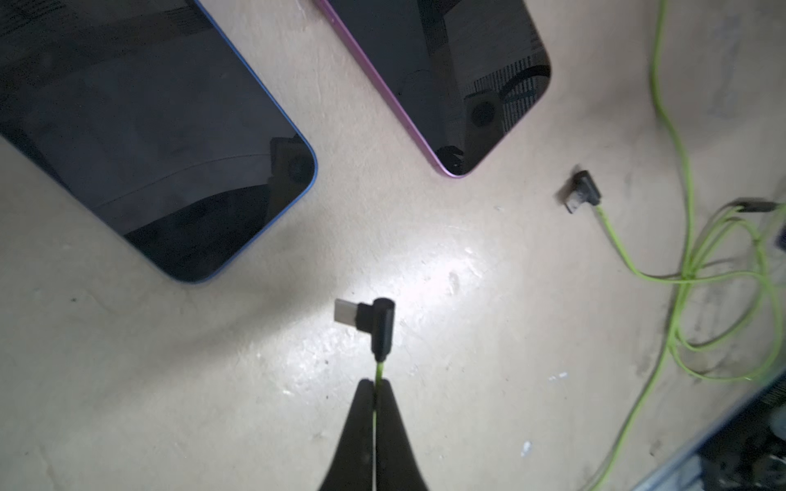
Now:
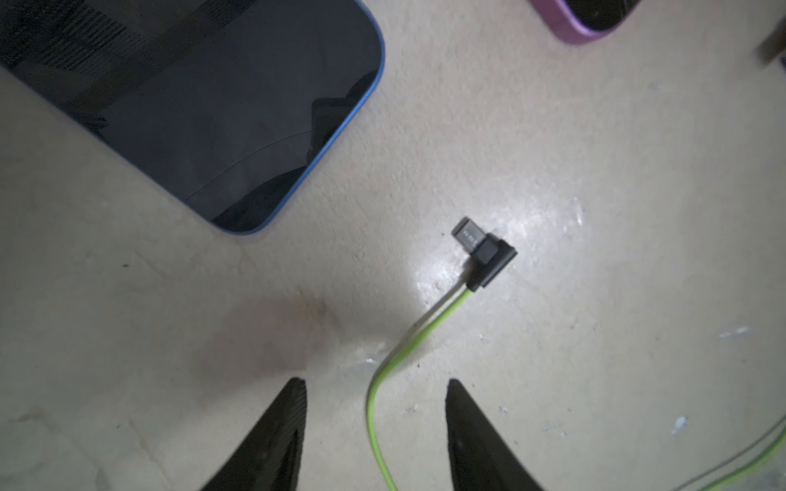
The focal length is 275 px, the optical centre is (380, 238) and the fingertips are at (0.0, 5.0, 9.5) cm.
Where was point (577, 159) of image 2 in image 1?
[449, 248]
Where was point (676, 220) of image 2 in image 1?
[515, 295]
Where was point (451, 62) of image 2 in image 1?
[365, 177]
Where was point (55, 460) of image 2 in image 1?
out of view
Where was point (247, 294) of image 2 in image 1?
[185, 330]
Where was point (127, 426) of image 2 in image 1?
[38, 454]
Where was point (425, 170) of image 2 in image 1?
[342, 246]
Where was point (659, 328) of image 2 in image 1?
[508, 372]
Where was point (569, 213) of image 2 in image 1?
[444, 285]
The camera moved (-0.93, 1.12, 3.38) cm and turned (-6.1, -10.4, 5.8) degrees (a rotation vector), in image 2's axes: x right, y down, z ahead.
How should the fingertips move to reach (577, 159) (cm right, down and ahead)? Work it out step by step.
Same point in image 1: (449, 248)
Lens distortion: small
With the camera's turn undone = (449, 248) rotated by (6.1, 10.4, -5.8) degrees = (505, 208)
Parallax in x = 505 - 577 = -72 px
Pixels from centre = 505 - 380 = 125 px
Depth = (focal length · move right - pixels from centre · move ahead) / parallax = (275 · (-0.93) - 125 · 3.38) / (-72) = (-255.75 - 422.5) / (-72) = -678.25 / (-72) = 9.4 cm
Right of the camera ≈ 6.8 cm
Down from the camera ≈ -2.5 cm
From the fingertips = (right, down, depth) - fingertips = (6.8, -2.5, 9.4) - (0.0, 5.0, 9.5) = (6.8, -7.5, -0.1) cm
Between the fingers? no
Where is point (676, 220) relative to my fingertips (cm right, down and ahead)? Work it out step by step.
Same point in image 1: (515, 295)
Lens distortion: small
With the camera's turn undone = (515, 295) rotated by (6.1, 10.4, -5.8) degrees = (585, 252)
Parallax in x = 585 - 676 = -91 px
Pixels from centre = 585 - 380 = 205 px
Depth = (focal length · move right - pixels from centre · move ahead) / parallax = (275 · (-0.93) - 205 · 3.38) / (-91) = (-255.75 - 692.9) / (-91) = -948.65 / (-91) = 10.4 cm
Right of the camera = (x - centre x) · depth / focal length = (676 - 380) · 10.4 / 275 = 11.2 cm
Down from the camera = (y - centre y) · depth / focal length = (220 - 238) · 10.4 / 275 = -0.7 cm
From the fingertips = (right, down, depth) - fingertips = (11.2, -0.7, 10.4) - (0.0, 5.0, 9.5) = (11.2, -5.7, 0.9) cm
Between the fingers? no
